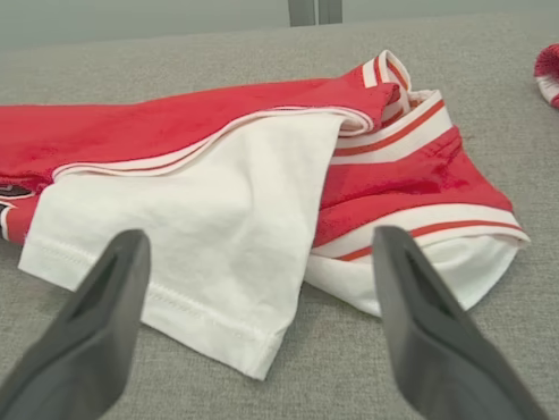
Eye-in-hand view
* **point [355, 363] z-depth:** 0.22 m
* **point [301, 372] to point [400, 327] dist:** 0.14 m
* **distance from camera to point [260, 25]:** 0.80 m
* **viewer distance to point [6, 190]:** 0.29 m
